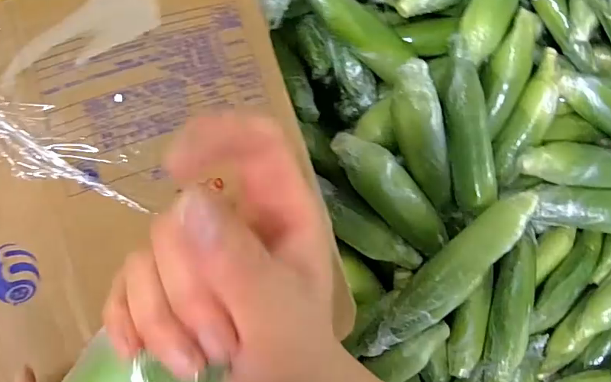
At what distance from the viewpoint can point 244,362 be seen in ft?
0.496

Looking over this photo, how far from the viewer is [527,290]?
23.11 inches

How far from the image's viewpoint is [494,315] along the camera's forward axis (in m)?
0.601

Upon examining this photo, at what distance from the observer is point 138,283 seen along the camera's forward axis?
149mm

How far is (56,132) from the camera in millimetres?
293

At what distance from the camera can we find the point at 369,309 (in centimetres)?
58.1

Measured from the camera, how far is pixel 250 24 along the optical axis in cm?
36.1

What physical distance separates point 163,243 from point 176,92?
0.211m

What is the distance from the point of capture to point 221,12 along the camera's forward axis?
354 mm

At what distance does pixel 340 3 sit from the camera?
0.547 m

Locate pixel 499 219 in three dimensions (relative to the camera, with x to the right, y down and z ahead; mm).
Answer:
(237, 33, 541)

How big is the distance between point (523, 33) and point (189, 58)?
42.5cm

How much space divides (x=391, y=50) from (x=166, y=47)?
0.332 metres

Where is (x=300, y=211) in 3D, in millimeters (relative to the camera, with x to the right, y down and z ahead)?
(-2, 7, 164)

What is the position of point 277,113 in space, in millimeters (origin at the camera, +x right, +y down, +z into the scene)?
(-22, -60, 361)

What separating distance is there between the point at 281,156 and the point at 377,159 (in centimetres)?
38.6
